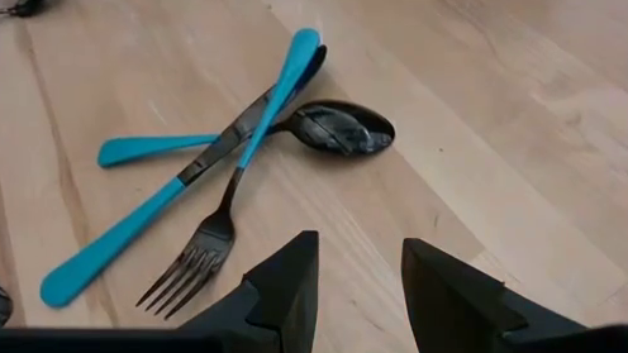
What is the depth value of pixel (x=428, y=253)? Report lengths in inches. 3.5 inches
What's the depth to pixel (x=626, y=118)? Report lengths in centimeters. 24.1 centimeters
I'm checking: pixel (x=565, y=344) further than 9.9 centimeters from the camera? nope
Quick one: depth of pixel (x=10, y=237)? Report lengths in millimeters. 263 millimeters
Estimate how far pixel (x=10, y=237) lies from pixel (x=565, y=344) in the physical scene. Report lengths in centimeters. 31.1 centimeters
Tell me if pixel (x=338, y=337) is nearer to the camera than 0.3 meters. yep
